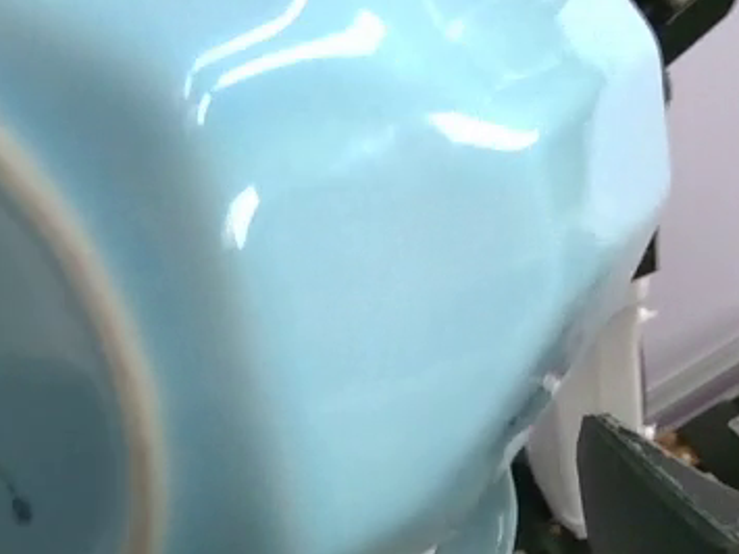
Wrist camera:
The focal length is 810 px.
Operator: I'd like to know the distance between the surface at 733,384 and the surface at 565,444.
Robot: Approximately 433 mm.
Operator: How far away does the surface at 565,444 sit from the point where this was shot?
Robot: Approximately 418 mm.
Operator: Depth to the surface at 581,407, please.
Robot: Approximately 402 mm.
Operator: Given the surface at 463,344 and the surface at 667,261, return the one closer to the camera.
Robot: The surface at 463,344.
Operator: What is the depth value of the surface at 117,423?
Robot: Approximately 49 mm.
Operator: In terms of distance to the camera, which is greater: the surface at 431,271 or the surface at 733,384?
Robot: The surface at 733,384.
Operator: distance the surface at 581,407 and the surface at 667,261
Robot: Approximately 370 mm.
